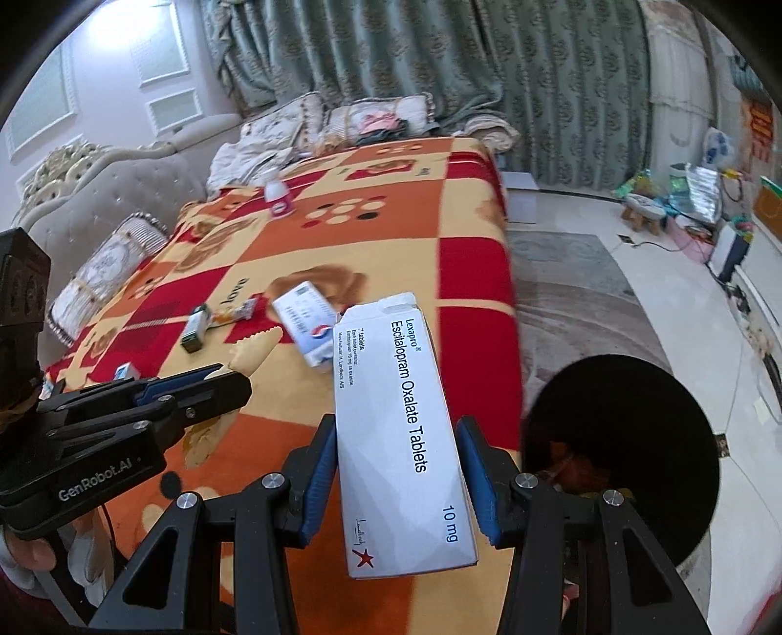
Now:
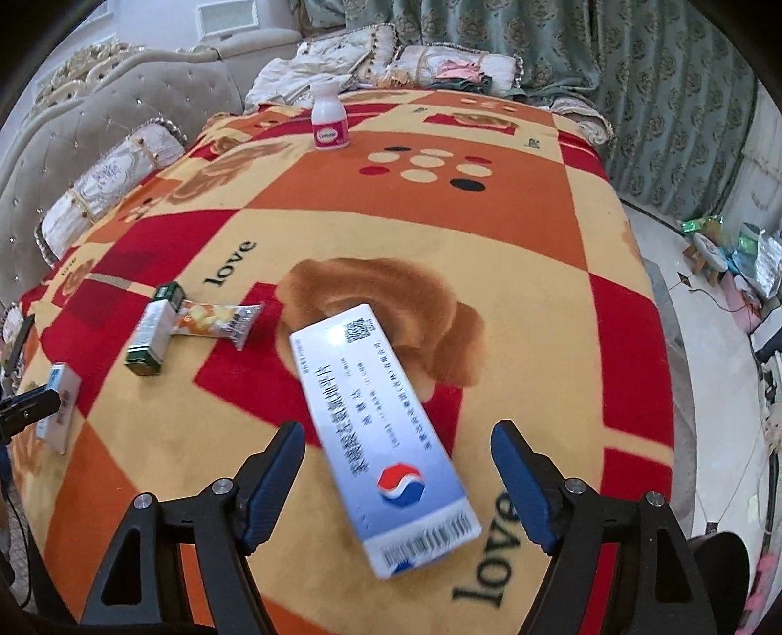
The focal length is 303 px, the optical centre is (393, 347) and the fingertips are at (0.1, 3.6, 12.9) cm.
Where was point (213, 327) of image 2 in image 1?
[233, 312]
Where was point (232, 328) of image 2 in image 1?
[244, 309]
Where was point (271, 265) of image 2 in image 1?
[259, 285]
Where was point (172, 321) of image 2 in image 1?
[206, 322]
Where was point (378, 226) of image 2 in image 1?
[313, 253]
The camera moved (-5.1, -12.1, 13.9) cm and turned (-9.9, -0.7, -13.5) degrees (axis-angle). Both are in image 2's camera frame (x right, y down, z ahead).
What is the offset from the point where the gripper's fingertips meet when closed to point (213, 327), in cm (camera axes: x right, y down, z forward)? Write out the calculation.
In image 1: (233, 312)
Lens distortion: too large to triangulate
Depth by eye ≈ 16.0 cm
Right of the camera ≈ -10.9 cm
Down from the camera ≈ -1.2 cm
From the fingertips = (right, down, depth) - fingertips = (-10.9, -1.2, 16.0) - (0.1, 3.6, 12.9) = (-11.0, -4.8, 3.1) cm
Between the fingers? no
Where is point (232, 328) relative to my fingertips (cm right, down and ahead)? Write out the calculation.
In image 1: (244, 309)
Lens distortion: too large to triangulate
Depth by eye ≈ 15.8 cm
Right of the camera ≈ -9.3 cm
Down from the camera ≈ -1.1 cm
From the fingertips = (right, down, depth) - fingertips = (-9.3, -1.1, 15.8) - (0.1, 3.6, 12.9) = (-9.4, -4.7, 2.9) cm
Between the fingers? no
